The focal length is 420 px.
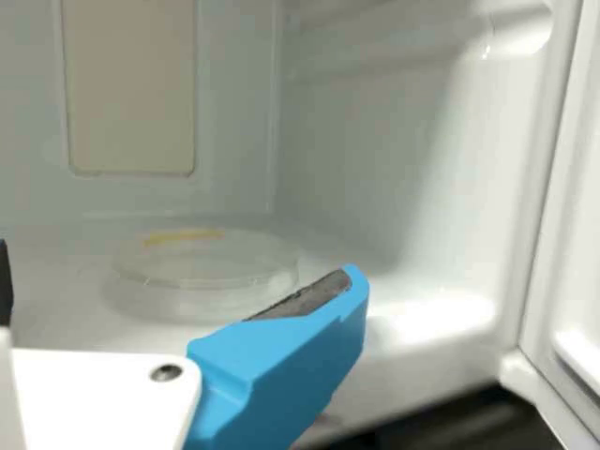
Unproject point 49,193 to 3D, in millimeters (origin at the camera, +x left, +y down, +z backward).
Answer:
(203, -25, -345)

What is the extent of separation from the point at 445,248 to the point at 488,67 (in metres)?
0.099

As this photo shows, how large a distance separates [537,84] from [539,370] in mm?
134

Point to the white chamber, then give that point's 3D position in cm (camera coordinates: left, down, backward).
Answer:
(375, 141), at (-5.3, -5.8, -29.7)

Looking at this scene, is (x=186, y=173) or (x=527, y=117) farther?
(x=186, y=173)

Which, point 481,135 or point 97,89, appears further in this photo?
point 97,89

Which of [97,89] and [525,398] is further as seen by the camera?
[97,89]

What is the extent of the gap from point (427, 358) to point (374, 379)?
0.093 feet

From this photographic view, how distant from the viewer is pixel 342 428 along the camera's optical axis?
174 mm

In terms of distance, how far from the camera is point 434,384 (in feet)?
0.630

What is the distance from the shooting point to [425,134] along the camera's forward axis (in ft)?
0.841

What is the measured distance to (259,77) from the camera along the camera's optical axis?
0.389 meters

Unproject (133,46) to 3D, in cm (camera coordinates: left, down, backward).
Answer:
(13.4, -14.4, -34.3)

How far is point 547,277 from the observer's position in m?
0.197

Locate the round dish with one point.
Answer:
[211, 262]

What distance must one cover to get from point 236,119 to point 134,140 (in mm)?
91

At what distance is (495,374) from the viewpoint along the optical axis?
213 mm

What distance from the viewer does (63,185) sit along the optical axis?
0.348 meters

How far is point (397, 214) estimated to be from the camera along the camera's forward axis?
28.0 cm
